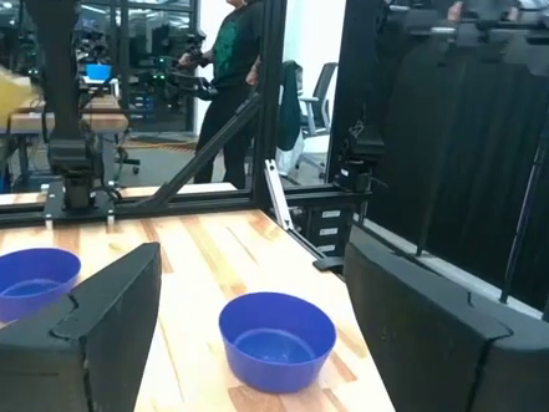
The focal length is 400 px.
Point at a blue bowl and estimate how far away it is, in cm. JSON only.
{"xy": [276, 329], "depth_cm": 47.8}
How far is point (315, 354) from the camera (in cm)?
43.6
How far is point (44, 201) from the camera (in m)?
0.85
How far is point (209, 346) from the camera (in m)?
0.46
